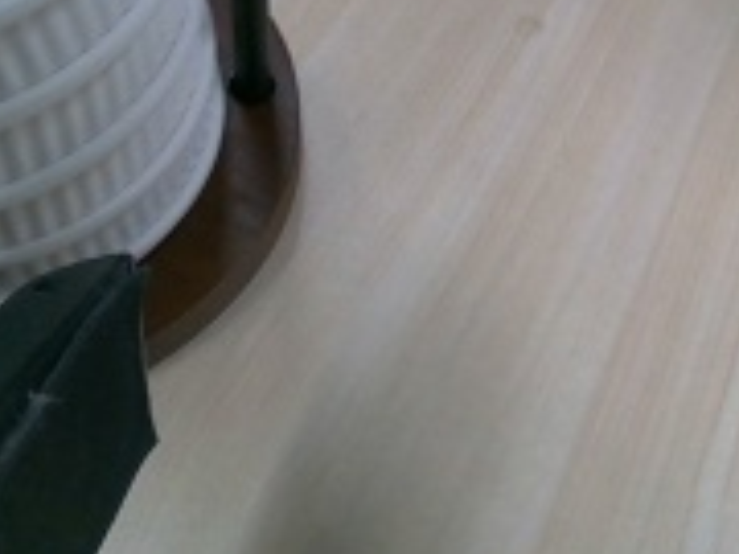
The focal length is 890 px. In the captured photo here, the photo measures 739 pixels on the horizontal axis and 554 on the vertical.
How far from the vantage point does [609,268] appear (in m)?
0.172

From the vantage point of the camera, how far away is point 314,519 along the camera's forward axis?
0.147m

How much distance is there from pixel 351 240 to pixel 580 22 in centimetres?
7.8

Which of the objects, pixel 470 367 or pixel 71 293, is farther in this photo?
pixel 470 367

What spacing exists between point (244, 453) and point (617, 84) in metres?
0.112

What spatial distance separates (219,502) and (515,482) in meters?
0.049

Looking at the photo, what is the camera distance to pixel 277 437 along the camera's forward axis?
0.153 metres

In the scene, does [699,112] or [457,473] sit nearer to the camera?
[457,473]

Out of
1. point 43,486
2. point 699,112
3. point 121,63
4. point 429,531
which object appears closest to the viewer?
point 43,486

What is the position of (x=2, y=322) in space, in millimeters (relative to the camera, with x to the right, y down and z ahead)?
(-33, 4, 81)

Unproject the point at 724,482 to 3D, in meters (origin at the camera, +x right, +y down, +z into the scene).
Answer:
(0.062, 0.036, 0.154)

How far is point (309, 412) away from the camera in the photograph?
0.509 feet

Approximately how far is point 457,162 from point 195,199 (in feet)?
0.179

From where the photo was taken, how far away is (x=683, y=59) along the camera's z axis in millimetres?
197

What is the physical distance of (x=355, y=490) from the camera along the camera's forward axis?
0.150 metres

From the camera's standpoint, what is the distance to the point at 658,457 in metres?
0.156

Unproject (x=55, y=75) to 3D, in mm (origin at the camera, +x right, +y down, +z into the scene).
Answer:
(-37, -24, 106)

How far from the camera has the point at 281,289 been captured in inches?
6.48

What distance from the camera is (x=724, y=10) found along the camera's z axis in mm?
206

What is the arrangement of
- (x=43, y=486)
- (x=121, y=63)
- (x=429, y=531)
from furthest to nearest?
(x=429, y=531) > (x=121, y=63) > (x=43, y=486)

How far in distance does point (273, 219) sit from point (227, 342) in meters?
0.023

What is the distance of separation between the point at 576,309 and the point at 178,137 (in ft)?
0.260

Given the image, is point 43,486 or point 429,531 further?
point 429,531
